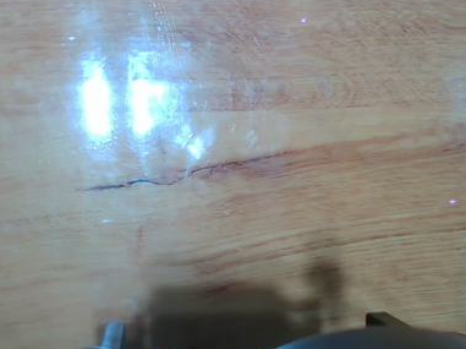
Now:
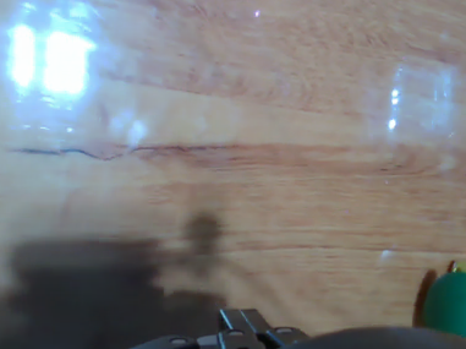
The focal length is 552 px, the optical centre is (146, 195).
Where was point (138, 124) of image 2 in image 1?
[193, 148]
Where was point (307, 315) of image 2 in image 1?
[391, 305]
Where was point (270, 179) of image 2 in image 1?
[329, 177]
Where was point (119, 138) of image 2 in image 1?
[177, 164]
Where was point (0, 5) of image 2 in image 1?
[58, 68]
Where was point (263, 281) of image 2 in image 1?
[339, 276]
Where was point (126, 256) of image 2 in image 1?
[201, 269]
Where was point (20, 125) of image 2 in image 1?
[89, 167]
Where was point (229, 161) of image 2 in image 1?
[284, 167]
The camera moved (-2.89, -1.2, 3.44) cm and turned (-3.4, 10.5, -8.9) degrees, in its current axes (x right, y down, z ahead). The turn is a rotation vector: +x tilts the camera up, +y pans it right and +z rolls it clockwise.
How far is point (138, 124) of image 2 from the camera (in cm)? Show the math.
Match in image 1: (193, 148)
Lens distortion: small
Without the rotation = (193, 148) rotated by (3.4, -10.5, 8.9) degrees = (101, 115)
Parallax in x = 101 − 138 = -37 px
Pixels from centre = 101 − 146 = -45 px
Depth = (focal length × move right − pixels from centre × move ahead) / parallax = (552 × (-2.89) − (-45) × 3.44) / (-37) = (-1595.28 − (-154.8)) / (-37) = -1440.48 / (-37) = 38.9 cm
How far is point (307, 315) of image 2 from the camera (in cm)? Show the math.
Match in image 1: (391, 305)
Lens distortion: small
Without the rotation = (391, 305) rotated by (3.4, -10.5, 8.9) degrees = (261, 292)
Parallax in x = 261 − 307 = -46 px
Pixels from centre = 261 − 146 = 115 px
Depth = (focal length × move right − pixels from centre × move ahead) / parallax = (552 × (-2.89) − 115 × 3.44) / (-46) = (-1595.28 − 395.6) / (-46) = -1990.88 / (-46) = 43.3 cm
